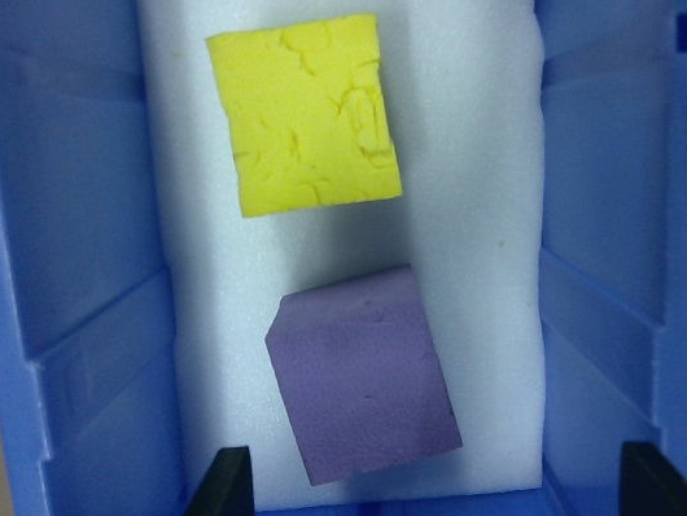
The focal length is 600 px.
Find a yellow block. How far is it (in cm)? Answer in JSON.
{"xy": [298, 86], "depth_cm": 19.9}
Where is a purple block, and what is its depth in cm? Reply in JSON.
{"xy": [357, 366], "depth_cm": 21.9}
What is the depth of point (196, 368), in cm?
27.1
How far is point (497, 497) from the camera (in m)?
0.295
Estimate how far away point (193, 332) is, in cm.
26.8
